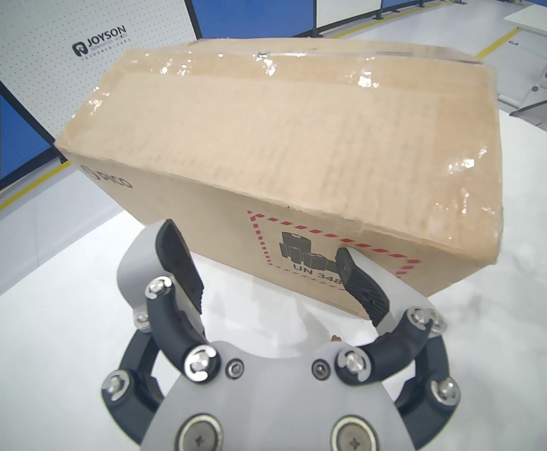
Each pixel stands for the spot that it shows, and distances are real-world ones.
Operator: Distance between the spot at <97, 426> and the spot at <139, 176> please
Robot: 26.2cm
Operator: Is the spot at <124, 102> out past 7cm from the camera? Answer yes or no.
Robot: yes
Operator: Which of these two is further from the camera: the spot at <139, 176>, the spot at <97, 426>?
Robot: the spot at <97, 426>
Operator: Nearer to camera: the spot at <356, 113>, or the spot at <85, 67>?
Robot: the spot at <356, 113>
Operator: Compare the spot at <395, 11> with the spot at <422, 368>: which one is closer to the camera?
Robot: the spot at <422, 368>
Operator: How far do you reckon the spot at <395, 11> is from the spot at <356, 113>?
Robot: 470.4cm
